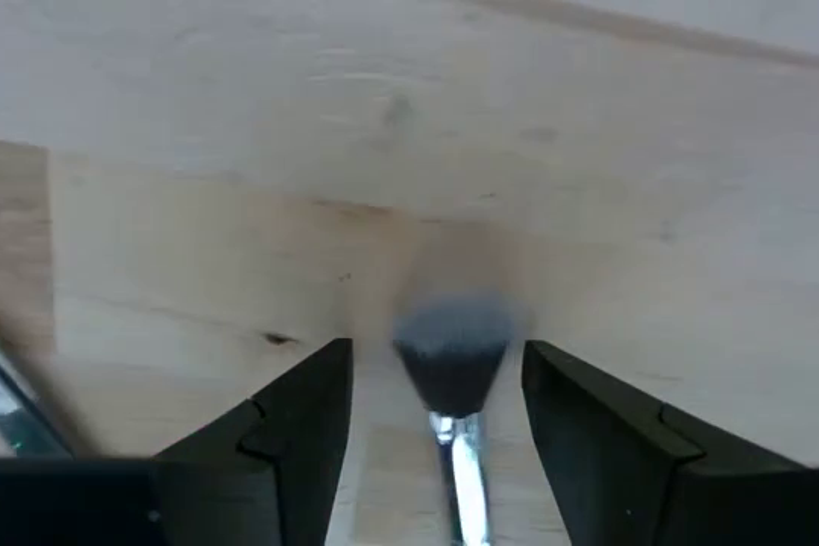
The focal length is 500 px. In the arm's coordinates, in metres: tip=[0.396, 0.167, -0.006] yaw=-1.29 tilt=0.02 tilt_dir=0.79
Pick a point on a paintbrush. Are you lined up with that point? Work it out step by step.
Paintbrush: at (449, 364)
Going straight down, the gripper lands at: (440, 349)
Gap right in the image ~ 0.002 m
Gap up in the image ~ -0.004 m
Image right, in the arm's axes = (cos(yaw), sin(yaw)) = (cos(-1.29), sin(-1.29)) = (0.277, -0.961)
Image up, in the arm's axes = (-sin(yaw), cos(yaw)) = (0.961, 0.277)
Move = gap right * image right + gap up * image up = 0.002 * (0.277, -0.961) + (-0.004) * (0.961, 0.277) = (-0.003, -0.003) m
Target = tip + move = (0.396, 0.167) + (-0.003, -0.003) = (0.393, 0.164) m
Length of the move = sqrt((-0.003)**2 + (-0.003)**2) = 0.004 m
Lined up (within 0.02 m)? 0.004 < 0.02, so yes
